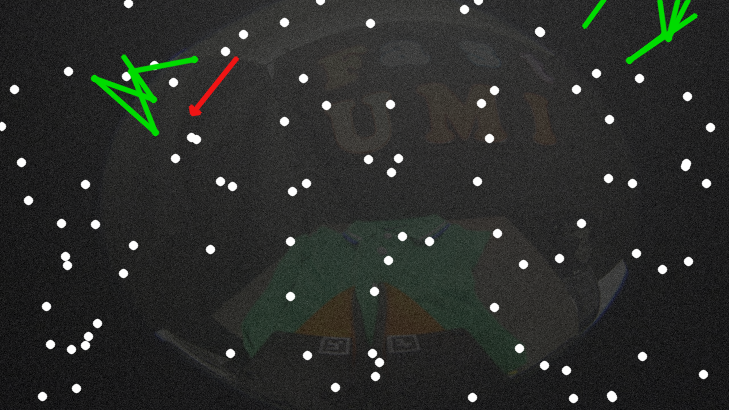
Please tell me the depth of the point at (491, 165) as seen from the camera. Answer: Depth: 70.0 cm.
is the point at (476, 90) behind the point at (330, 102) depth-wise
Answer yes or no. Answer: No.
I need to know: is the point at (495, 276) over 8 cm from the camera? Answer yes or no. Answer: Yes.
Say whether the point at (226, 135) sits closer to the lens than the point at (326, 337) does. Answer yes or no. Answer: No.
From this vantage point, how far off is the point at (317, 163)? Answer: The point at (317, 163) sits about 98.5 cm away.
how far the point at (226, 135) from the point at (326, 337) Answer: Roughly 92.2 cm.
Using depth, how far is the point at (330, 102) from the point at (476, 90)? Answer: Estimated: 73.7 cm.
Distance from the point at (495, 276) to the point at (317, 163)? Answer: About 100.2 cm, straight-line.
